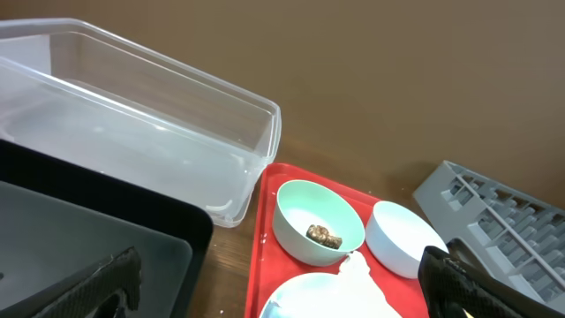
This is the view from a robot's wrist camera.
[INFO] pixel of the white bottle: Not found
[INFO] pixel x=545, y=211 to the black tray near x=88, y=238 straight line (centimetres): 91.0
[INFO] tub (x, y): x=132, y=115
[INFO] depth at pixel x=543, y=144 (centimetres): 62.6
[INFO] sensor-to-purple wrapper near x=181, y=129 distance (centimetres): Not in this picture
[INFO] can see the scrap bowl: Y
